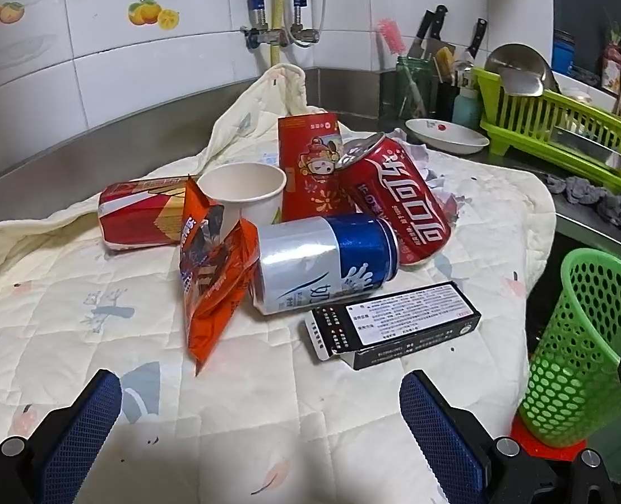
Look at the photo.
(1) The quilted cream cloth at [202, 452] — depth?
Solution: It's 16.9 cm away.
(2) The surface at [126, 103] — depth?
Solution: Roughly 41.8 cm from the viewpoint.
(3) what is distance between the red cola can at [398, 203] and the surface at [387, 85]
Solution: My estimate is 66.2 cm.
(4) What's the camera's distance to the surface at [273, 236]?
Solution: Somewhere near 23.7 cm.
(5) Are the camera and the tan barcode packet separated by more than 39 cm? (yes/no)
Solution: I can't answer that: there isn't a tan barcode packet in the photo.
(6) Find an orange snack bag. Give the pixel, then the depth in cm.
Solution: [213, 284], 18.8 cm
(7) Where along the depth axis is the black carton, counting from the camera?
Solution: That's 23.4 cm.
